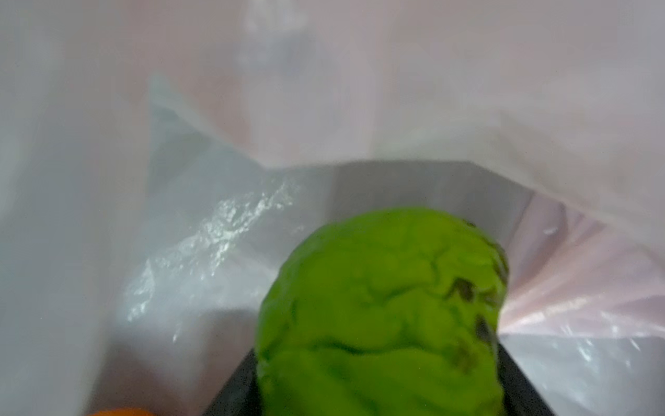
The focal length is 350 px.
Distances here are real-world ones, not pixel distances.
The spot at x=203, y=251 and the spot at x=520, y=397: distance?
123 millimeters
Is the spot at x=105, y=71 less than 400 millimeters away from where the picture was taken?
yes
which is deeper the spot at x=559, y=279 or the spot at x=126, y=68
the spot at x=126, y=68
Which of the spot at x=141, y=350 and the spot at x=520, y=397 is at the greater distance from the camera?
the spot at x=141, y=350
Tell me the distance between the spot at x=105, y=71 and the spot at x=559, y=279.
201 millimeters
